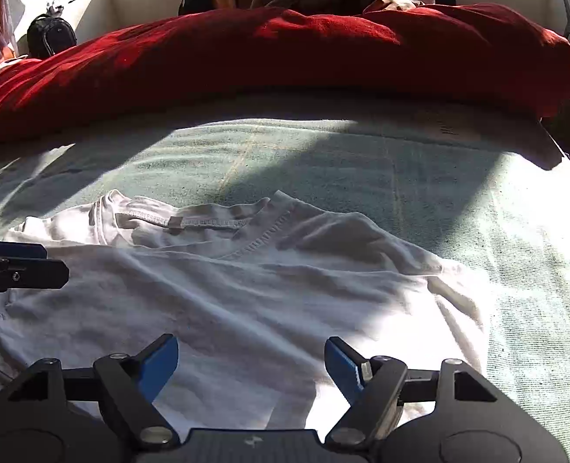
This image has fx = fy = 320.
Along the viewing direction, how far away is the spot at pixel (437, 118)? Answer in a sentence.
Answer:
The range from the camera to the spot at pixel (437, 118) is 398 mm.
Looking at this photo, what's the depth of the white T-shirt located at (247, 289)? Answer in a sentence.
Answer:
The white T-shirt located at (247, 289) appears at a camera distance of 206 mm.
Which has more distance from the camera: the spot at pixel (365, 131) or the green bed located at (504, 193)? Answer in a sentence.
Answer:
Between the green bed located at (504, 193) and the spot at pixel (365, 131), the one lying at greater depth is the spot at pixel (365, 131).
